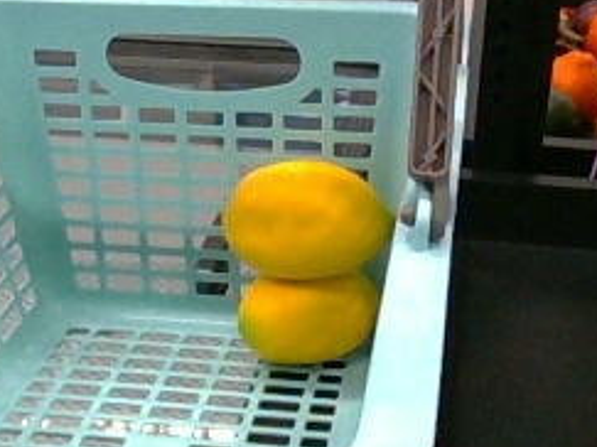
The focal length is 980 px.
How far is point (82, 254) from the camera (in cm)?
58.0
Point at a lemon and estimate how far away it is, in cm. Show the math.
Position in the image: (303, 219)
Opposite edges: (308, 160), (308, 278)
Span in pixels = 278 − 160 = 118 px
Physical span ≈ 6.0 cm
Distance from the camera = focal length × physical span ÷ span in pixels = 980 × 6.0 ÷ 118 = 49.8 cm
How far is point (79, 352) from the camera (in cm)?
55.7
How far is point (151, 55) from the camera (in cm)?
55.0
